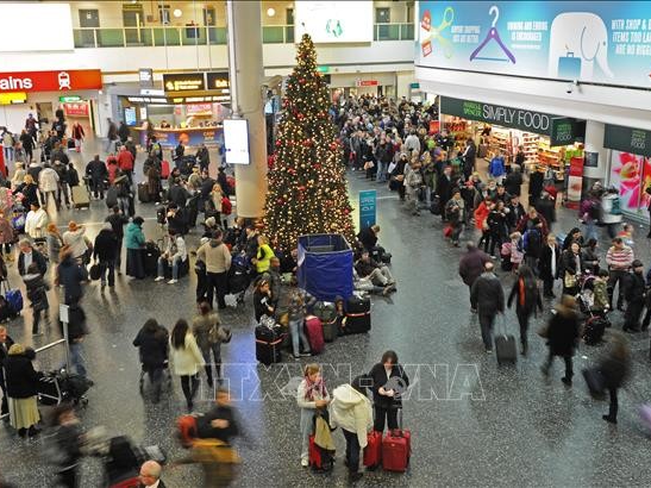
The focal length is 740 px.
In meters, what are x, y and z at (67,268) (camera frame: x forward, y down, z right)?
(10.83, 0.36, -3.77)

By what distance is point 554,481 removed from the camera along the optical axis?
7.52 m

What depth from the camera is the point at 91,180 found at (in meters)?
21.1

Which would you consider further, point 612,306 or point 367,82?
point 367,82

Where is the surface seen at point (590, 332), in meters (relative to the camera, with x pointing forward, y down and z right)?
(10.77, 1.31, 3.91)

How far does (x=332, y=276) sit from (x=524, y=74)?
11241mm

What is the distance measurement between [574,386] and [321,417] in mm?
3747

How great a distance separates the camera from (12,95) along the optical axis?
1188 inches

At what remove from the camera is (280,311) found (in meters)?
10.9

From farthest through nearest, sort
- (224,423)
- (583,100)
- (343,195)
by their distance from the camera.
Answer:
(583,100) > (343,195) > (224,423)

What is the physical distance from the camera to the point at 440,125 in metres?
27.2

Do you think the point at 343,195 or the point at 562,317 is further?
the point at 343,195

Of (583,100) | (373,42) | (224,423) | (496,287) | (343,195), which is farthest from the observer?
(373,42)

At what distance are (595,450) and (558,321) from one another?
1.79m

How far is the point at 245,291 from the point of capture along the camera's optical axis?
13087mm

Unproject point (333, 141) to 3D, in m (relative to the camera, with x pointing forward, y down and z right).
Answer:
(14.00, -1.96, 0.16)

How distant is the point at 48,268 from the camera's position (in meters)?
14.5

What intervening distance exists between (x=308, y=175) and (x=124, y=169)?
27.9ft

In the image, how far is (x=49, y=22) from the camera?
27.1 metres

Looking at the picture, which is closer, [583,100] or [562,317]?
[562,317]

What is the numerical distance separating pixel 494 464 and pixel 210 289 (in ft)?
20.4

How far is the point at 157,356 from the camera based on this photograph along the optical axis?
29.7 feet

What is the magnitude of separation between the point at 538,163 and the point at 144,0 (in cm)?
1920
